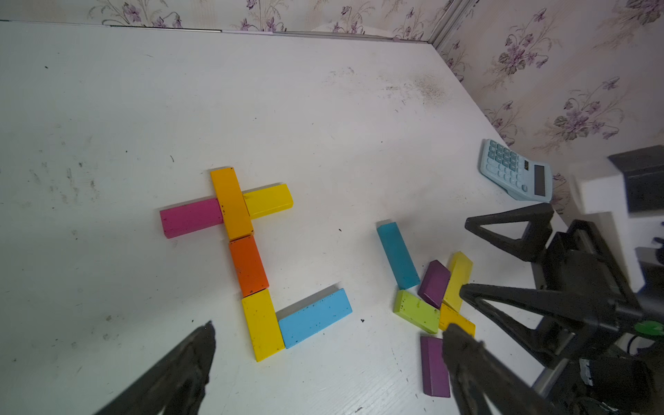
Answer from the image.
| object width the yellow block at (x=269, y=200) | 3 cm |
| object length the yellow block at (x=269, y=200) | 6 cm |
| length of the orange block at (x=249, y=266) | 6 cm |
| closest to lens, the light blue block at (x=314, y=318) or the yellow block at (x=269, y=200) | The light blue block |
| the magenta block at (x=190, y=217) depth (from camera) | 27 cm |
